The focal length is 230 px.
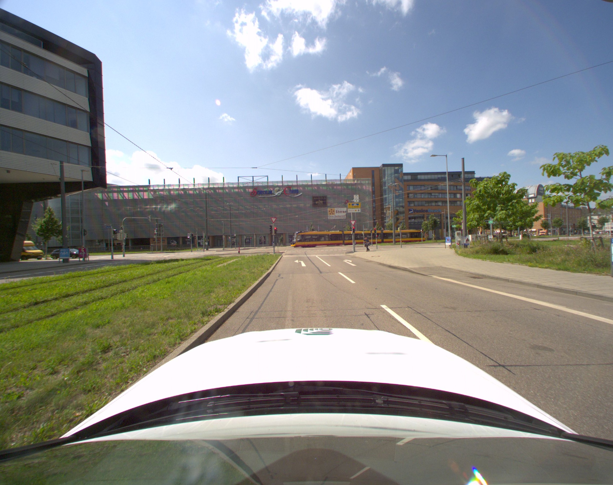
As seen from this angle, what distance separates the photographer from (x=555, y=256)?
1042 centimetres

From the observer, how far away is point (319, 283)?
837 centimetres

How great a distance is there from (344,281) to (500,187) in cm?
1583

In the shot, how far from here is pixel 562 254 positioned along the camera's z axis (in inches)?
398

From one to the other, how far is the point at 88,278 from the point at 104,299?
6925mm

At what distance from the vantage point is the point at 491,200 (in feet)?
53.6

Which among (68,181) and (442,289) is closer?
(442,289)

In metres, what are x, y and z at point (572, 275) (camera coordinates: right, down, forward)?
(9.05, 1.16, 7.94)

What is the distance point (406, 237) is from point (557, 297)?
56.4 m

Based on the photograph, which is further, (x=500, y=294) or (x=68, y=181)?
(x=68, y=181)

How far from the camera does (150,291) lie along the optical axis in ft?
21.9

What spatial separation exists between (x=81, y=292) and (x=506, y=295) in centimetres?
1257

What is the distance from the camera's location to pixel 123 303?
527 cm

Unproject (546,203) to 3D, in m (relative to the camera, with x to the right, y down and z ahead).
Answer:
(11.38, -1.78, 11.08)

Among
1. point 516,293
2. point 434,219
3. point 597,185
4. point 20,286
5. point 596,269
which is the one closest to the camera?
point 516,293

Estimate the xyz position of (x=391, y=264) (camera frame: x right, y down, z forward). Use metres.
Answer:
(4.93, 1.40, 14.07)

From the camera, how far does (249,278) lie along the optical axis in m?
8.36

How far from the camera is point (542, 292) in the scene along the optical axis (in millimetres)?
6355

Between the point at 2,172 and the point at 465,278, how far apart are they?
36.5 m

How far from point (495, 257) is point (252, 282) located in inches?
531

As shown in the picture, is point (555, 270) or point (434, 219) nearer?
point (555, 270)

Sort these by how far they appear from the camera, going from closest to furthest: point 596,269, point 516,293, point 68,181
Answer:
1. point 516,293
2. point 596,269
3. point 68,181

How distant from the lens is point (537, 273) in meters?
8.60
